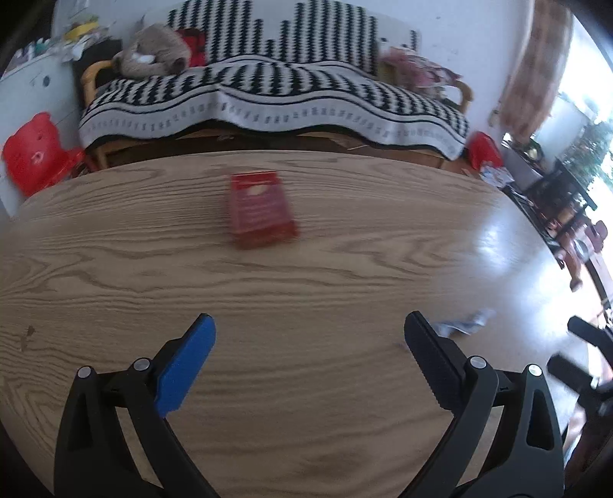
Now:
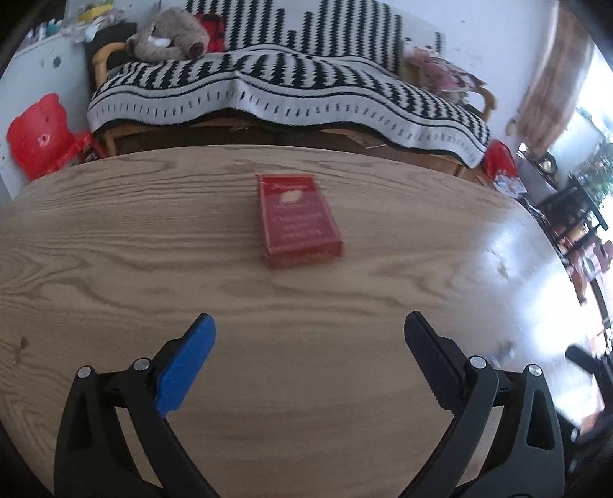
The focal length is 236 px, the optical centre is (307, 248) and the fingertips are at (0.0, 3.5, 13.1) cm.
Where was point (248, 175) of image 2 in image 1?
[225, 177]
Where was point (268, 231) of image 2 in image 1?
[236, 218]
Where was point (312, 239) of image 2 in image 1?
[270, 222]
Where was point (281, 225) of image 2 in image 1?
[247, 213]
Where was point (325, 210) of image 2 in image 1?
[284, 198]
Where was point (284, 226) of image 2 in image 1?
[249, 213]
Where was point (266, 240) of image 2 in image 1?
[234, 226]
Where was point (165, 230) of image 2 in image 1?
[154, 225]
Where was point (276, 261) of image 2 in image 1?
[245, 243]
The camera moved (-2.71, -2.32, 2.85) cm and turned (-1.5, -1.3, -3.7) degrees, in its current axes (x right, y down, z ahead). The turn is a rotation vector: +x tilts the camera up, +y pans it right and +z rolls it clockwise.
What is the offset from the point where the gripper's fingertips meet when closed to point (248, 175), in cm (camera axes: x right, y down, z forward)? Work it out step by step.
Match in image 1: (225, 177)
Lens distortion: too large to triangulate
Estimated depth ≈ 24.5 cm
Right of the camera ≈ -6.4 cm
Down from the camera ≈ -8.0 cm
Offset = (right, down, depth) - fingertips = (-6.4, -8.0, 24.5) - (0.0, 3.5, 13.1) = (-6.4, -11.5, 11.4) cm
Between the fingers? no
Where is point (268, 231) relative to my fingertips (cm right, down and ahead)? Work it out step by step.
Match in image 1: (236, 218)
Lens distortion: too large to triangulate
Estimated depth ≈ 17.2 cm
Right of the camera = (x - centre x) × depth / focal length = (268 - 307) × 17.2 / 236 = -2.8 cm
Down from the camera = (y - centre y) × depth / focal length = (231 - 248) × 17.2 / 236 = -1.2 cm
Offset = (right, down, depth) - fingertips = (-2.8, -1.2, 17.2) - (0.0, 3.5, 13.1) = (-2.8, -4.7, 4.1) cm
Between the fingers? no
